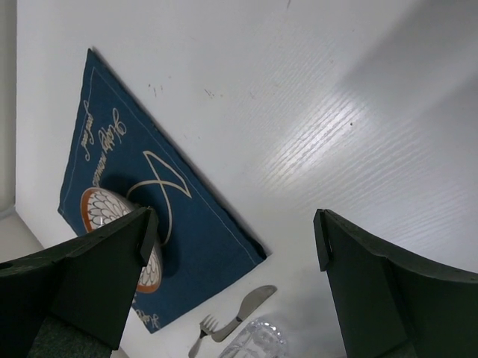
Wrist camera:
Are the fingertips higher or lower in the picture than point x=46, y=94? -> In the picture, the fingertips appear lower than point x=46, y=94.
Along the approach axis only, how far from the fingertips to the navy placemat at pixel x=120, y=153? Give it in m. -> Ignoring sideways offset, the navy placemat at pixel x=120, y=153 is ahead of the fingertips along the gripper's pointing direction by 0.237 meters.
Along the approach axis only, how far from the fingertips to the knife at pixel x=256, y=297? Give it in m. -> Ignoring sideways offset, the knife at pixel x=256, y=297 is ahead of the fingertips along the gripper's pointing direction by 0.053 meters.
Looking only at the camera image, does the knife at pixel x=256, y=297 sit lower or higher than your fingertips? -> In the camera image, the knife at pixel x=256, y=297 appears lower than the fingertips.
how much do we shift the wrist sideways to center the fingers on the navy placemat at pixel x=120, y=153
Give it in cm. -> The arm's lateral step to align the jaws with the navy placemat at pixel x=120, y=153 is 19.0 centimeters to the left.
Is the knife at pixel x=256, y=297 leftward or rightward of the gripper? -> To center on the knife at pixel x=256, y=297, the arm must translate right.
